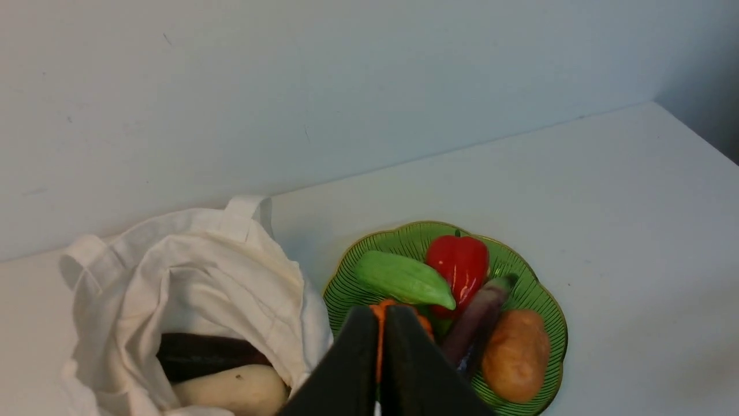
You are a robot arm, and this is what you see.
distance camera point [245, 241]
42.6 cm
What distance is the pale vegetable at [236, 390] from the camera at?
41.6 cm
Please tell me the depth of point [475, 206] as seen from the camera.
70.0 cm
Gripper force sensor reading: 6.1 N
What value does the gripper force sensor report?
The gripper force sensor reports 6.1 N.
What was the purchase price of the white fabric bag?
The price of the bag cannot be determined from the photo.
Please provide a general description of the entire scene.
A white surface holds an open white fabric bag and a green dish with a scalloped edge, both containing items that resemble vegetables. The dish contains green, red, orange, dark purple and brown items, while the bag holds a dark item and a pale one. A plain pale wall stands behind them, and part of a dark gripper is visible at the bottom of the image.
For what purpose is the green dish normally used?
Holding or serving food.
